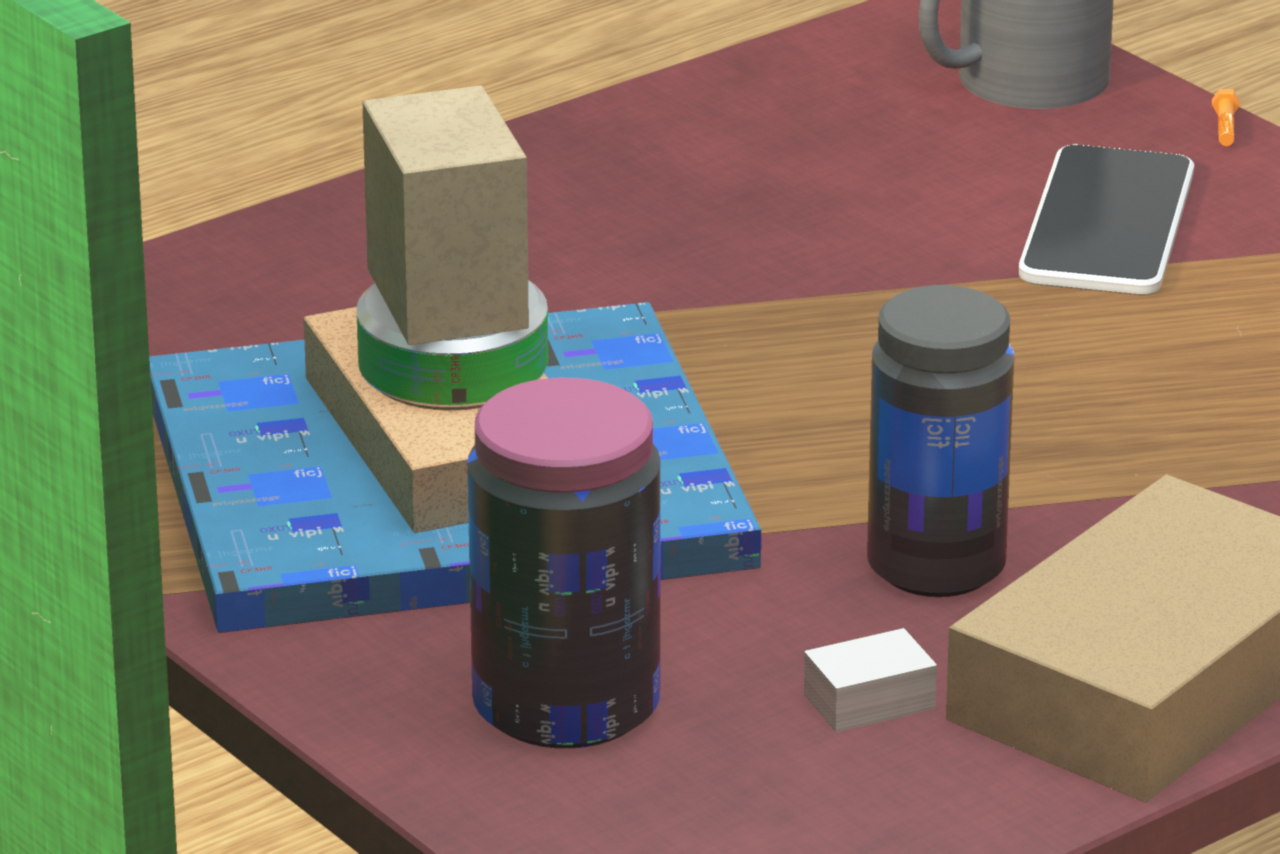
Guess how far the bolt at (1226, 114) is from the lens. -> 2.57 m.
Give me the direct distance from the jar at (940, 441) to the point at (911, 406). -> roughly 0.02 m
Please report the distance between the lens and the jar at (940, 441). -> About 2.13 m from the camera.
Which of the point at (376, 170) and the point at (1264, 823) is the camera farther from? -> I think the point at (1264, 823).
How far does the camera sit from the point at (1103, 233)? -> Around 2.45 m.
